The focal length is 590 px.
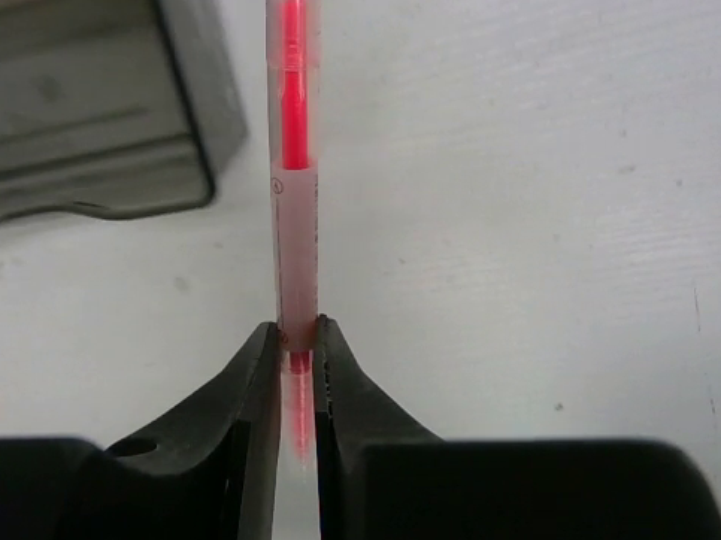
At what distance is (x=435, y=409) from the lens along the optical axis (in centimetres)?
27.9

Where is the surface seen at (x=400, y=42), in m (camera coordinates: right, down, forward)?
(0.015, -0.084, 0.217)

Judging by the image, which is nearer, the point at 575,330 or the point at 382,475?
the point at 382,475

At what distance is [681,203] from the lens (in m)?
0.235

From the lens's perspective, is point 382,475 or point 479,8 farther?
point 479,8

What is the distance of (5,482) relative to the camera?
32mm

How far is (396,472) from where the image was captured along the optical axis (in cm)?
3.3

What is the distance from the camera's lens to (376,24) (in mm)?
215

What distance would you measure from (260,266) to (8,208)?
0.380ft

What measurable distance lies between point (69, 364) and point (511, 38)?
0.808 ft

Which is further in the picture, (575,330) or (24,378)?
(24,378)

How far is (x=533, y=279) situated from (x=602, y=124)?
0.219 feet

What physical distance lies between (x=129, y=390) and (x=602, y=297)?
22.2 centimetres

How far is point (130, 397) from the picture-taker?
0.940 feet

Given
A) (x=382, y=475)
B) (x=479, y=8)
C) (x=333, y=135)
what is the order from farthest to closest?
(x=333, y=135) > (x=479, y=8) > (x=382, y=475)

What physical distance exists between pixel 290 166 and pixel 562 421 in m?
0.210

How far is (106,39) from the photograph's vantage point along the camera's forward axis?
220 millimetres

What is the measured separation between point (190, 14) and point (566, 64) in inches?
5.27

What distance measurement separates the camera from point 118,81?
225mm

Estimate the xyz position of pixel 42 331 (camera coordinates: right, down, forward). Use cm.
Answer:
(-15.4, 3.0, 27.5)

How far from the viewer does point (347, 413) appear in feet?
0.285

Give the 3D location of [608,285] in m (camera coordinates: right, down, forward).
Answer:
(0.102, 0.006, 0.250)

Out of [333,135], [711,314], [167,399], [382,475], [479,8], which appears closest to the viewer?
[382,475]
